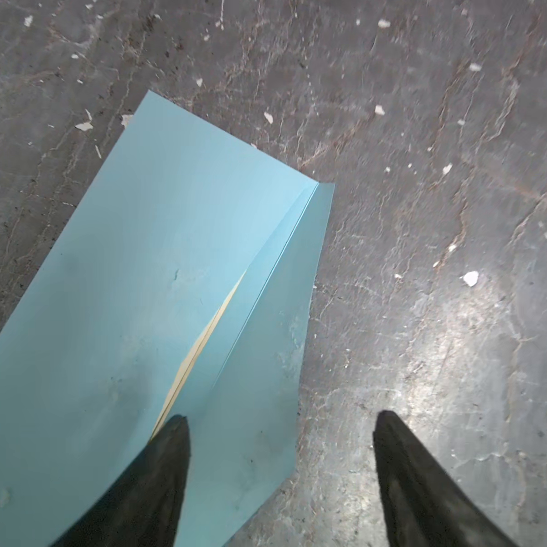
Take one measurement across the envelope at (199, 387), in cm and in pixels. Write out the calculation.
Actual size ≈ 15.8 cm
Opposite edges: (30, 283), (294, 446)
Apparent size = √((294 - 30)² + (446 - 283)²) = 310 px
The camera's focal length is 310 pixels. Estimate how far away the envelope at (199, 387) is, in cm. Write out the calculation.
Depth = focal length × actual size / apparent size = 310 × 15.8 / 310 = 15.8 cm
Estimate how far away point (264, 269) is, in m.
0.16
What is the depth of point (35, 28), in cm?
18.3
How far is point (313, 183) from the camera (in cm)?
16.4
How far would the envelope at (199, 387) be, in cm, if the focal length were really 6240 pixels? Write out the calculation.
Depth = focal length × actual size / apparent size = 6240 × 15.8 / 310 = 318.0 cm
